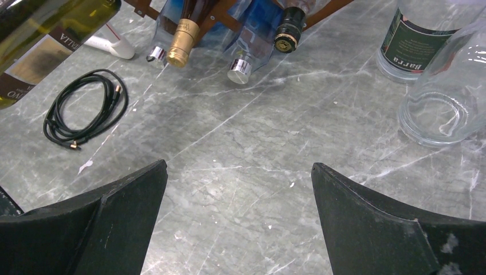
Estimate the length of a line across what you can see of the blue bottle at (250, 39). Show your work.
Actual size ≈ 6.1 cm
Endpoints: (236, 33), (272, 50)
Size in the image = √((272 − 236)² + (50 − 33)²) = 40 px
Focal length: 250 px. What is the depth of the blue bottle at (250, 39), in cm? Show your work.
Depth = focal length × actual size / size in the image = 250 × 6.1 / 40 = 38.1 cm
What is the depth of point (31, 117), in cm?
52.7
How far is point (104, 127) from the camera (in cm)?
47.2
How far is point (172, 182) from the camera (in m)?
0.404
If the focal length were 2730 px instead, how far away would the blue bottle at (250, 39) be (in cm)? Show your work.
Depth = focal length × actual size / size in the image = 2730 × 6.1 / 40 = 416.3 cm
